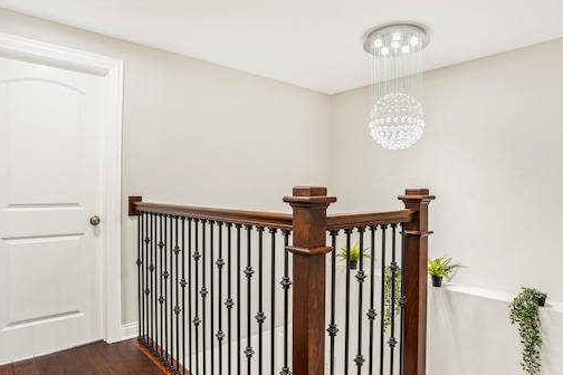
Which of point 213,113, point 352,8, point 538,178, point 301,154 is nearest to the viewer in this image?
point 352,8

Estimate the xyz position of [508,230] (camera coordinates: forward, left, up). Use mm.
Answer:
(2820, -1783, -337)

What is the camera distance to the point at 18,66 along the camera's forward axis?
2365 millimetres

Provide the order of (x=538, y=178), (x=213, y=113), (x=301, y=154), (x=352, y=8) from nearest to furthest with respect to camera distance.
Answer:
1. (x=352, y=8)
2. (x=538, y=178)
3. (x=213, y=113)
4. (x=301, y=154)

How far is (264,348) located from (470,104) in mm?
2969

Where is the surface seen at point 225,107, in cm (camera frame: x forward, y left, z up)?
(329, 50, 71)

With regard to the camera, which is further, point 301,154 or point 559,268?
point 301,154

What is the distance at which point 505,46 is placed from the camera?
8.91 ft

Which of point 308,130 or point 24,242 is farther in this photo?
point 308,130

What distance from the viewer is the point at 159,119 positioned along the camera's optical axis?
9.43 feet

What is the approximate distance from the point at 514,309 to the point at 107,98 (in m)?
3.28

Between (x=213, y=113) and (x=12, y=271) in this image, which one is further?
(x=213, y=113)

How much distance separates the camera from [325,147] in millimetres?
4207

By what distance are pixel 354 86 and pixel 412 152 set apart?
3.16ft

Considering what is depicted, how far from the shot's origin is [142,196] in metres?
2.80

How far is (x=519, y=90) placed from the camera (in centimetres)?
277

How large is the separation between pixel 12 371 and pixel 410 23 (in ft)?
10.7

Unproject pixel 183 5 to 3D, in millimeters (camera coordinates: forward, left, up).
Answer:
(2217, 581, 1089)

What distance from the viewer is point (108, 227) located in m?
2.63

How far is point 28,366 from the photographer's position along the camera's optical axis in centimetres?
227

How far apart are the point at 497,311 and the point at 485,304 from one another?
0.31ft

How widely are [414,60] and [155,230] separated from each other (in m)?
2.44

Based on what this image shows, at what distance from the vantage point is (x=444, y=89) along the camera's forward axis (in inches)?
128
